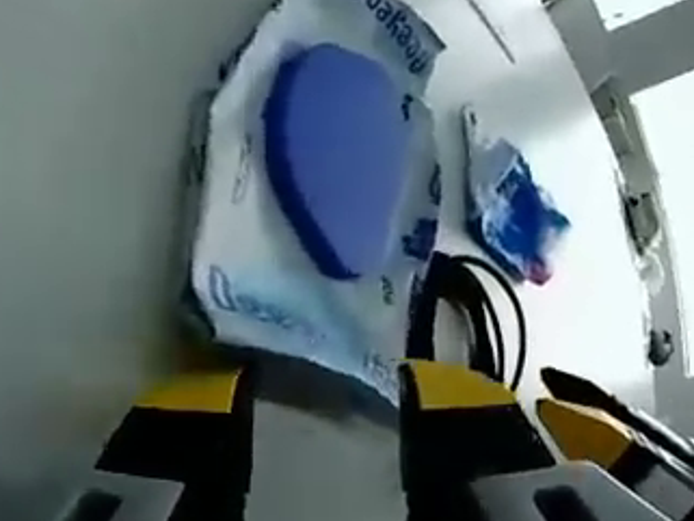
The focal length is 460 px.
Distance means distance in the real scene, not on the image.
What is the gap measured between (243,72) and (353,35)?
0.081 m

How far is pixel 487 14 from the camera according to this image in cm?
45.3

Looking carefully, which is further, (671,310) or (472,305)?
(671,310)

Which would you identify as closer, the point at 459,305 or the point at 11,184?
the point at 11,184

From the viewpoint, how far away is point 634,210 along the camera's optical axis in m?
1.400

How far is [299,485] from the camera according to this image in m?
0.143

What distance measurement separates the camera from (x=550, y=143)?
0.533 meters

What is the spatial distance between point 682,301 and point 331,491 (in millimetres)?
2578

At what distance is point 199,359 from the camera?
0.125 metres

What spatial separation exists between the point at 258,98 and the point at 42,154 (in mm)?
78

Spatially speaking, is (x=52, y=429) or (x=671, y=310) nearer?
(x=52, y=429)

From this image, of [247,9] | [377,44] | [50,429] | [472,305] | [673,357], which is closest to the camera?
[50,429]

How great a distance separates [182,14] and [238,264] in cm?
9.0

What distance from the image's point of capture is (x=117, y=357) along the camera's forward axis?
106mm

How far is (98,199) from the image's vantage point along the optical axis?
0.108 meters

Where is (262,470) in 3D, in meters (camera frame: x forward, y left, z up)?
(0.134, 0.025, -0.068)

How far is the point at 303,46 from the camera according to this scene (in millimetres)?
171

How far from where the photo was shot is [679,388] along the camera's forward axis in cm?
184.5

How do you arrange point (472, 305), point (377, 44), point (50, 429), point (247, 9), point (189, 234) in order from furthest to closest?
point (472, 305) > point (377, 44) > point (247, 9) > point (189, 234) > point (50, 429)

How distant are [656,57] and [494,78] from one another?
9.567 feet

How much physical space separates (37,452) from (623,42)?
3476mm

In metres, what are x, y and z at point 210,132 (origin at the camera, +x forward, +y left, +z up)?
(0.132, 0.042, 0.038)

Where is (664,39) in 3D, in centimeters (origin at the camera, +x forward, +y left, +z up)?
(227.3, -219.9, 134.5)
